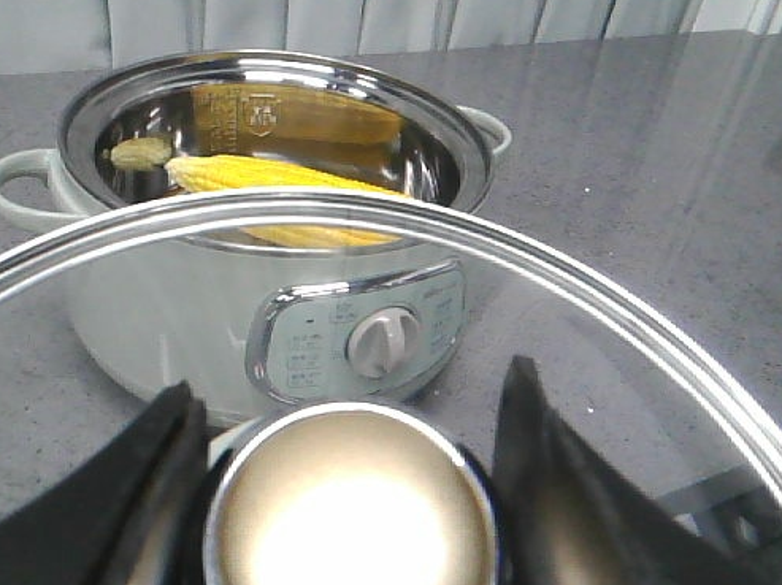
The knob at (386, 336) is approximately 0.040 meters in width.
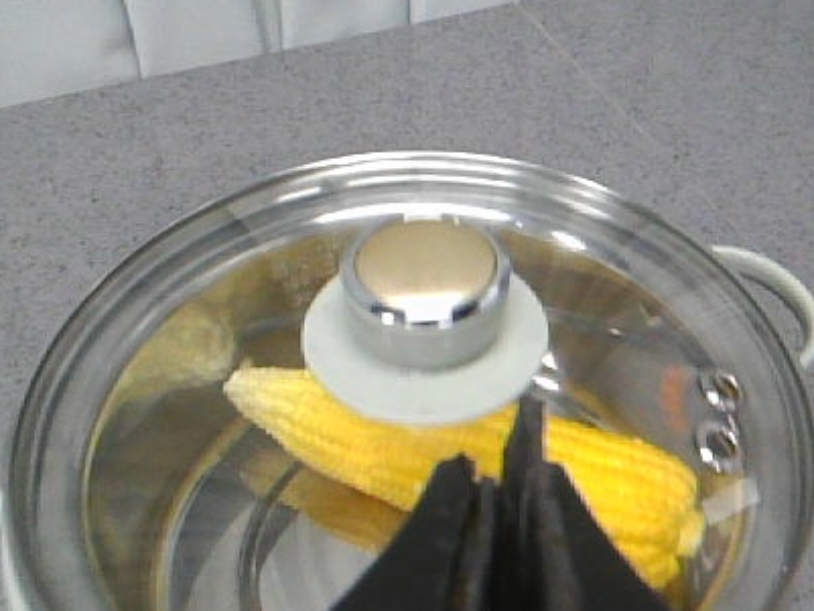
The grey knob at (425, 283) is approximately 0.041 meters in width.
